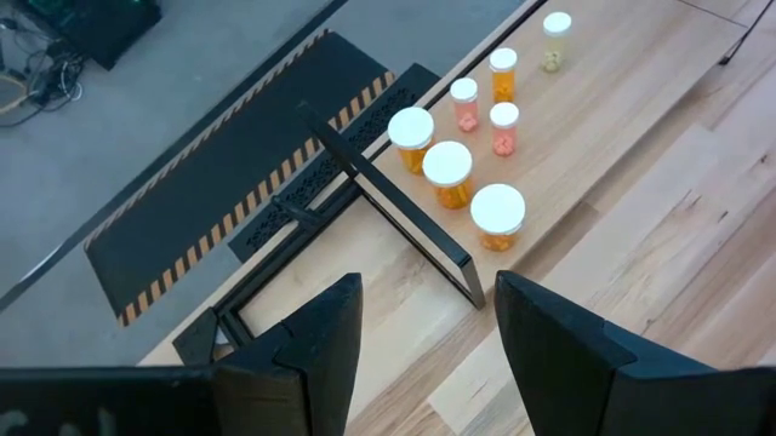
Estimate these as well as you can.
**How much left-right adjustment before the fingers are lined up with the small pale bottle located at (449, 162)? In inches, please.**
Right: 1.6 in

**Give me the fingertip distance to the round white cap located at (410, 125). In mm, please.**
About 296 mm

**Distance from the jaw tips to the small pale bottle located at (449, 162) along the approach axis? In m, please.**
About 0.260 m

